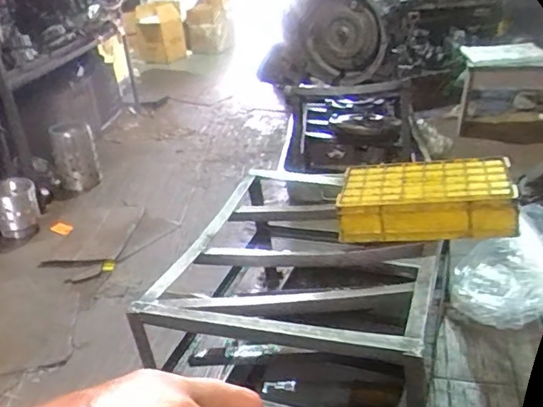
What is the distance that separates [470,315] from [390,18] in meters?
1.566

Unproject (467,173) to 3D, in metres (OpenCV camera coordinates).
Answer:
(0.425, -0.066, 1.221)

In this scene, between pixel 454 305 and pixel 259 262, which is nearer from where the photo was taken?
pixel 259 262

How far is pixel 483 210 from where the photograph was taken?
3.746 feet

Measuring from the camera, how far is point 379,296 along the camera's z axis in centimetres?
101.3

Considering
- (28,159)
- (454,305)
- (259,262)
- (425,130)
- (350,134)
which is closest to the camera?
(259,262)

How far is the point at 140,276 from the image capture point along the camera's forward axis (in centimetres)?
163.5

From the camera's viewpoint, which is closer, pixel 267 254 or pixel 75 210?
pixel 267 254

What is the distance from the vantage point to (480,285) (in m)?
1.504

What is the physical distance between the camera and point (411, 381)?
1052 millimetres

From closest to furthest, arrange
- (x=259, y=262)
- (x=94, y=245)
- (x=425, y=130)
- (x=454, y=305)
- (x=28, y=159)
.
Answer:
(x=259, y=262) → (x=454, y=305) → (x=94, y=245) → (x=28, y=159) → (x=425, y=130)

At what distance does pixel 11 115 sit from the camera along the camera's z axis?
81.37 inches

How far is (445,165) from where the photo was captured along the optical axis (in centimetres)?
128.4

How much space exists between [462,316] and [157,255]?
913 mm

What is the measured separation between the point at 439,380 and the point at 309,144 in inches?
55.14

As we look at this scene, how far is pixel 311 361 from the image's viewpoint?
5.029 ft

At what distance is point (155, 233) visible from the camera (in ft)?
6.467

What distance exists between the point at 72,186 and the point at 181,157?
0.531m

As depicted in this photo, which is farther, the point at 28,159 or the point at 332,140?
the point at 332,140

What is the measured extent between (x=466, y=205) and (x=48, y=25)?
2.040 metres

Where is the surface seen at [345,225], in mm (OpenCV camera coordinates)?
(159, 46, 1198)

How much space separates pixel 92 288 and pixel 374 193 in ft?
2.909

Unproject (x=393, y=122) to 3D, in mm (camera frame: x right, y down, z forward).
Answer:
(501, -335, 2305)
